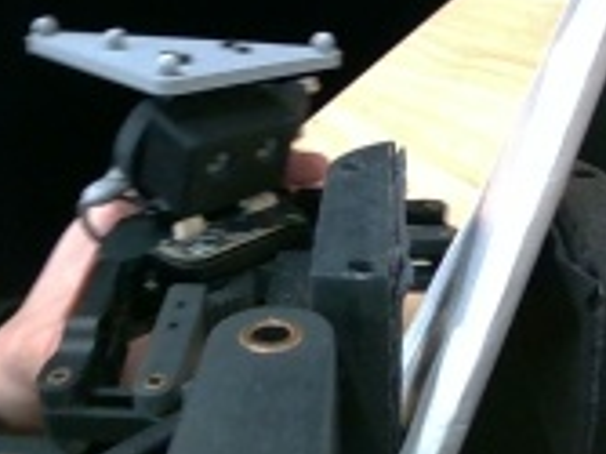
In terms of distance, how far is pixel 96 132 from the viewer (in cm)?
87.2

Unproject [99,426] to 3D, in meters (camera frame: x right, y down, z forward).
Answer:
(-0.044, 0.043, 0.183)

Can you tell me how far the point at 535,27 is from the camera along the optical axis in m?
0.43

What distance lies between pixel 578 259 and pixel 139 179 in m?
0.18

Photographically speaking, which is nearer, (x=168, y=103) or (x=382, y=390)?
(x=382, y=390)

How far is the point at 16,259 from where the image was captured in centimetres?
91.4

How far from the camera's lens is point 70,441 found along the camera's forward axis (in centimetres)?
18.4

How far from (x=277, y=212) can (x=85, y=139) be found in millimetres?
666

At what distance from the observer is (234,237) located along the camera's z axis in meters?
0.24

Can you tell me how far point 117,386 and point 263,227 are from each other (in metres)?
0.07

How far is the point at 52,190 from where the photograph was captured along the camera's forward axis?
2.948ft

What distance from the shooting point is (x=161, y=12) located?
85.3 centimetres

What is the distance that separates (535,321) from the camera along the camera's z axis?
8.8cm

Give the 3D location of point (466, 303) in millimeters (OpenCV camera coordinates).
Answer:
(16, 7, 76)

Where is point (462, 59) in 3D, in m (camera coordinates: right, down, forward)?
(0.097, -0.101, 0.463)

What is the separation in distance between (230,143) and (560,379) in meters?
0.16

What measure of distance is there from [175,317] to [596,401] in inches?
5.78

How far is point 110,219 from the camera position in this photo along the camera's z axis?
0.24 meters

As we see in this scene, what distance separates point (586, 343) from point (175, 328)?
14.4cm
